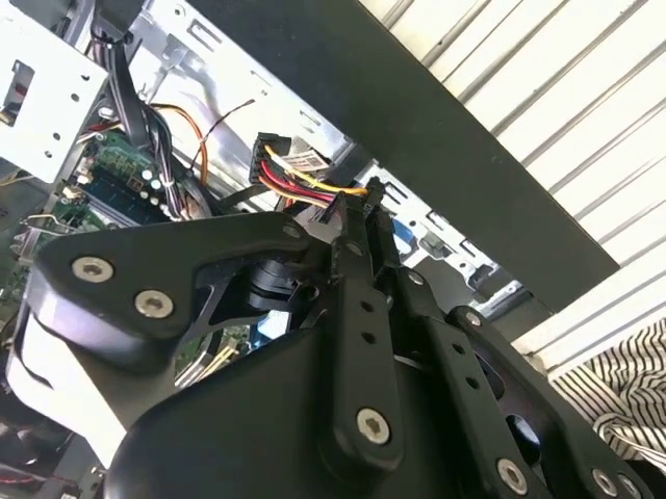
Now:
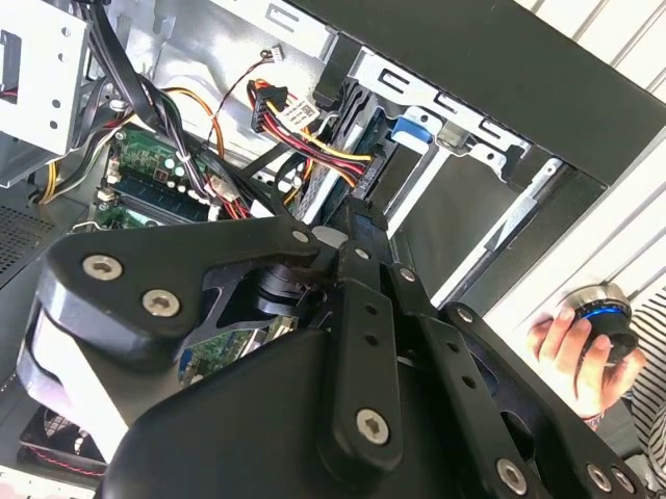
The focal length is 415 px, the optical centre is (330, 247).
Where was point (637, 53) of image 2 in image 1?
[596, 168]
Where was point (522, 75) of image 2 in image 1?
[506, 214]
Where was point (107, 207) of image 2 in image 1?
[70, 202]
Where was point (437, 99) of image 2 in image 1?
[429, 215]
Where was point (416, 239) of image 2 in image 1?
hidden
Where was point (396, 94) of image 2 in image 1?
[394, 203]
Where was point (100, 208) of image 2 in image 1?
[62, 201]
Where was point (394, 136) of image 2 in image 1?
hidden
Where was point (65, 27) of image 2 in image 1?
[85, 75]
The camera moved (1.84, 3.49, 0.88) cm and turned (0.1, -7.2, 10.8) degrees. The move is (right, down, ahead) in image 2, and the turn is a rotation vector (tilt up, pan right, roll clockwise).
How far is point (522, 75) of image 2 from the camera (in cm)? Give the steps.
Same point in image 1: (506, 214)
Lens distortion: small
With the camera's turn undone = (506, 214) rotated by (-0.1, 7.2, -10.8) degrees = (561, 173)
Disparity in y = 173 - 75 = 98 px
Pixels from centre = 173 - 247 = -74 px
Depth = (focal length * move down - pixels from centre * move ahead) / disparity = (415 * 3.49 - (-74) * 0.88) / 98 = (1448.35 - (-65.12)) / 98 = 1513.47 / 98 = 15.4 cm
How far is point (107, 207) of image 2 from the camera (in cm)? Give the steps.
Same point in image 1: (70, 202)
Lens distortion: small
With the camera's turn undone = (70, 202) rotated by (-0.1, 7.2, -10.8) degrees = (134, 247)
Disparity in y = 247 - 207 = 40 px
Pixels from centre = 247 - 247 = 0 px
Depth = (focal length * move down - pixels from centre * move ahead) / disparity = (415 * 3.49 - 0 * 0.88) / 40 = (1448.35 - 0) / 40 = 1448.35 / 40 = 36.2 cm
